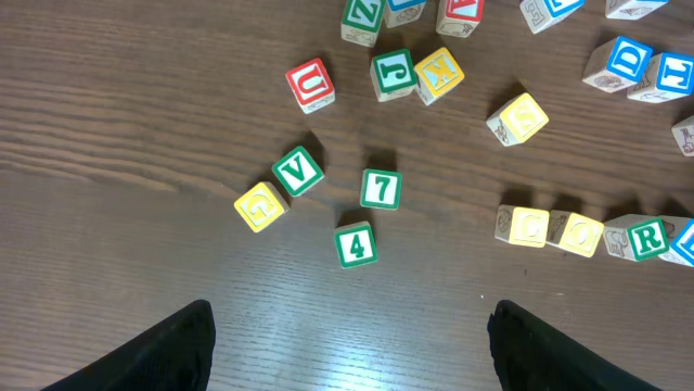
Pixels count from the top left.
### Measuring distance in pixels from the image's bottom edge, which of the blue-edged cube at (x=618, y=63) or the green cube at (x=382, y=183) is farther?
The blue-edged cube

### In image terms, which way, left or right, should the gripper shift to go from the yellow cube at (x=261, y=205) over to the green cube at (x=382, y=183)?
Right

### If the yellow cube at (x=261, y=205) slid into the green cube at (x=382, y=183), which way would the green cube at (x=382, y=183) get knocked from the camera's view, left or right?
Right

